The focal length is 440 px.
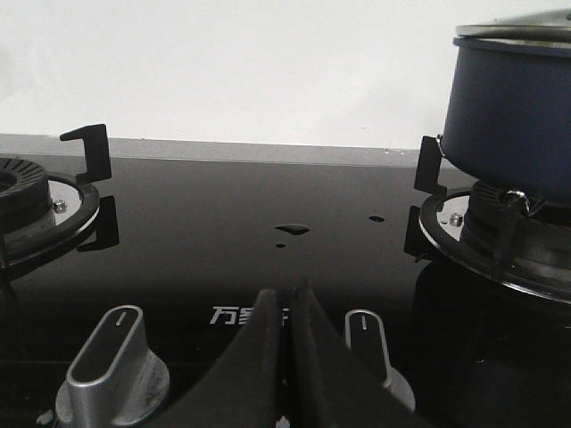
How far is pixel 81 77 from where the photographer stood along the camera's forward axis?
1.796 feet

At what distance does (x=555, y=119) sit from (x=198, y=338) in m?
0.225

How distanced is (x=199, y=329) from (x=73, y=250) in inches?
5.26

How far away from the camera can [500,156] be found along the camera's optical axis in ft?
0.884

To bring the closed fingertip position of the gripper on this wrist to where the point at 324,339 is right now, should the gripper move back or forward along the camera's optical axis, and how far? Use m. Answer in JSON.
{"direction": "back", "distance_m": 0.030}

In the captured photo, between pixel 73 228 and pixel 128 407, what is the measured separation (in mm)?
197

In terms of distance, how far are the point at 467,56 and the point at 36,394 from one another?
305 mm

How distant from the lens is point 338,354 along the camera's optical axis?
82 millimetres

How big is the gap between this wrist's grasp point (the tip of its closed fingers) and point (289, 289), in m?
0.163

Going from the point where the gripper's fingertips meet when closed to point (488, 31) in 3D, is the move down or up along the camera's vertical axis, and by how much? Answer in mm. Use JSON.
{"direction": "up", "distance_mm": 131}

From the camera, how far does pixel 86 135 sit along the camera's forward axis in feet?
1.232

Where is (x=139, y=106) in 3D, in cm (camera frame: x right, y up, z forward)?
(-18.6, 11.4, 56.3)

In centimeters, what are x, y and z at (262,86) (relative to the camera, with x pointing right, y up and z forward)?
(-2.9, 13.9, 55.3)

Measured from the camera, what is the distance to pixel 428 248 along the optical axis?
12.88 inches

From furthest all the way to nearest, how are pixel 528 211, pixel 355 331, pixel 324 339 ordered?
1. pixel 528 211
2. pixel 355 331
3. pixel 324 339

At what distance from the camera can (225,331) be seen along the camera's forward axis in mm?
237

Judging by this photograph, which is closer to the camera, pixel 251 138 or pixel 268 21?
pixel 268 21

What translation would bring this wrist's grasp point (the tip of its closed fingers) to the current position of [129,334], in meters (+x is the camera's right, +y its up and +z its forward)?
(-0.059, -0.020, 0.052)

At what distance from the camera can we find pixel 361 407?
0.066 metres

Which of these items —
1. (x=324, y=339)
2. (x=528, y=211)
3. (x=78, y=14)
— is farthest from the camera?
(x=78, y=14)

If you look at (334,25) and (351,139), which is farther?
(351,139)

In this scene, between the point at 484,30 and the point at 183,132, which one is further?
the point at 183,132

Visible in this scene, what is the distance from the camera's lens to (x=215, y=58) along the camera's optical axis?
539 mm

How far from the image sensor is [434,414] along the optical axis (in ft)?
0.635

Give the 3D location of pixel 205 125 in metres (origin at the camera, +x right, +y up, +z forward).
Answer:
(-0.105, 0.093, 0.573)

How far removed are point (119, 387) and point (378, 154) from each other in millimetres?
446

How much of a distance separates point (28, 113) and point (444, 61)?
525 mm
